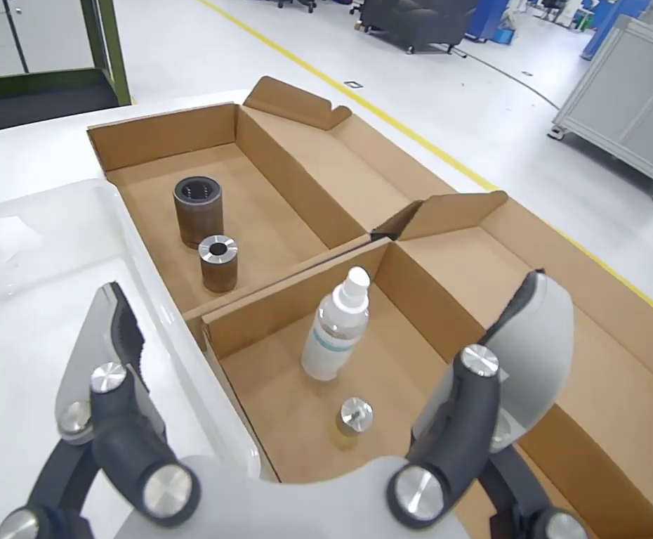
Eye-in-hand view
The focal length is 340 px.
1. I need to know: is the spot at pixel (380, 265) nearer the camera than the bottle at (336, 336) is? Write 1 for yes and 0 for no.
0
2. Which is farther out, the spot at pixel (246, 202) or the spot at pixel (36, 238)?
the spot at pixel (246, 202)
3. i need the depth for the spot at pixel (648, 103)
No need to be exact.
~2.0 metres
4. What distance separates the spot at pixel (597, 125) from the camera? No need to be exact.
~2.2 metres
5. camera to the spot at pixel (276, 17) distance pls
No need to be exact.
~3.2 metres
6. Tell me how far into the scene the spot at pixel (223, 52) sits, measured from the camera. No need to be exact.
~2.4 metres
